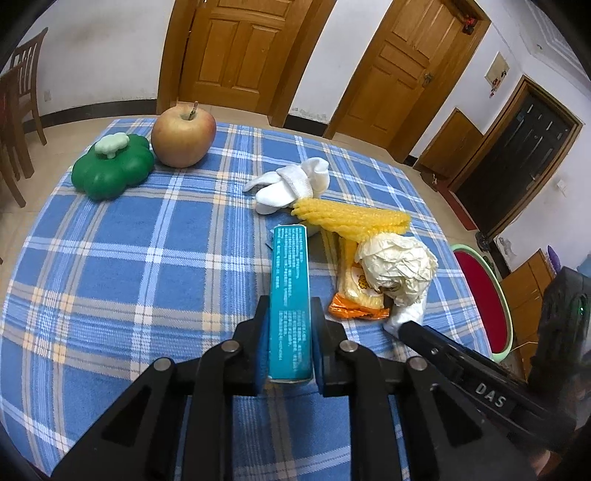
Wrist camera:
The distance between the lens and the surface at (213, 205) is 7.7 in.
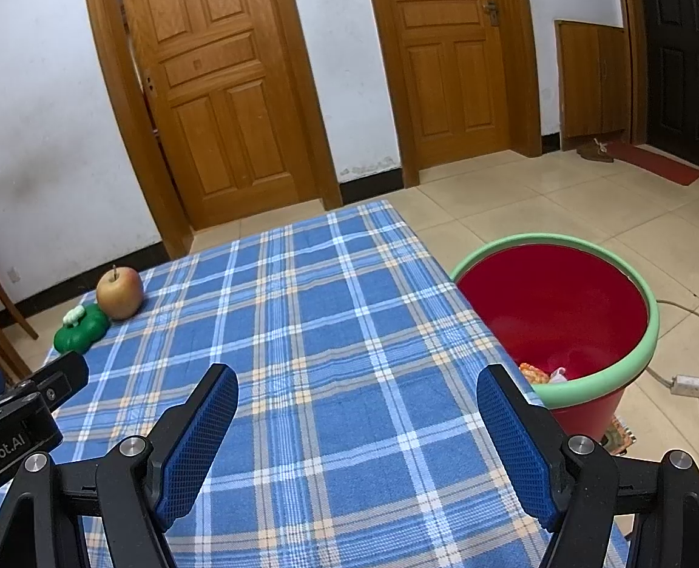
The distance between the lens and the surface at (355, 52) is 60.8 in.
